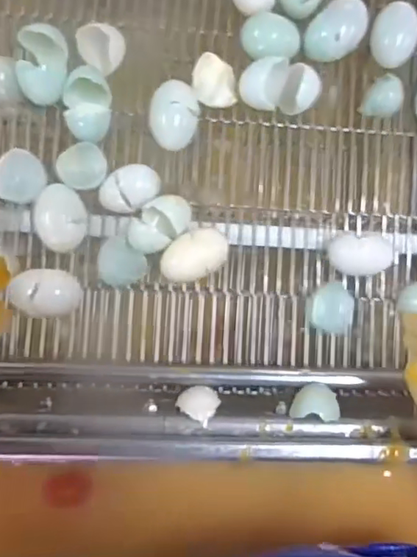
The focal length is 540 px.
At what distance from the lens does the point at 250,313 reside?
1.674 ft

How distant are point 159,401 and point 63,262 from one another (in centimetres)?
15.7

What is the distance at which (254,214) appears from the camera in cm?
51.5

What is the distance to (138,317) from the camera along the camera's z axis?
51.2 cm

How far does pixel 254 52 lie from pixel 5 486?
0.42 metres

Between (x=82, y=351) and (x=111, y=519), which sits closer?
(x=111, y=519)

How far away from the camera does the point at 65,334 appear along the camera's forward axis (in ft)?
1.69

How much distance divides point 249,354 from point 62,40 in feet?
1.07

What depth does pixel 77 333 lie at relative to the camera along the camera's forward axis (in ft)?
1.69

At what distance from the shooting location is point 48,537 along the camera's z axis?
1.396 feet

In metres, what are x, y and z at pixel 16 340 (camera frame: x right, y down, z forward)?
(-0.166, 0.055, 0.505)

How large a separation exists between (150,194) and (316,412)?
242 mm

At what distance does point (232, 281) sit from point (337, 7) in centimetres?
26.8

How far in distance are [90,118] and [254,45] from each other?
0.16 m

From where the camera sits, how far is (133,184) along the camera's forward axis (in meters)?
0.49

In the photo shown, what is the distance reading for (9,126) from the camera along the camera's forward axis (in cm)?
52.5

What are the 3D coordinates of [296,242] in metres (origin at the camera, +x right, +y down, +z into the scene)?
(0.088, -0.034, 0.511)

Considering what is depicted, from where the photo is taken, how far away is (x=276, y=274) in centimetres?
51.0

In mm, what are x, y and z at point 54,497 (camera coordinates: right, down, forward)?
(-115, 169, 429)
